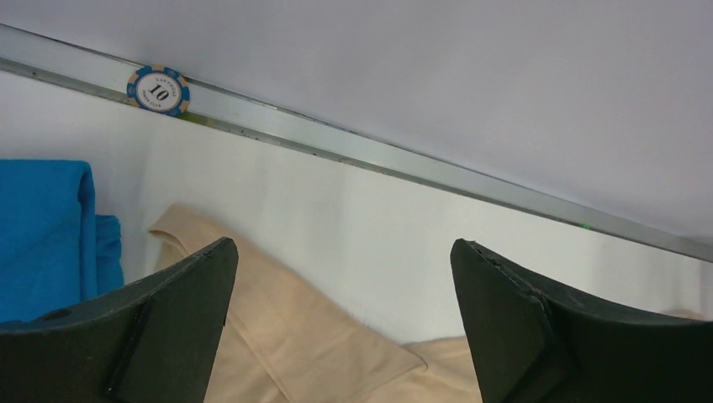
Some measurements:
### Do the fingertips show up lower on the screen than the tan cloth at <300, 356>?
No.

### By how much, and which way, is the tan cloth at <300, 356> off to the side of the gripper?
About 3.6cm to the left.

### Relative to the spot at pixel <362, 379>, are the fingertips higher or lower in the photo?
The fingertips are higher in the photo.

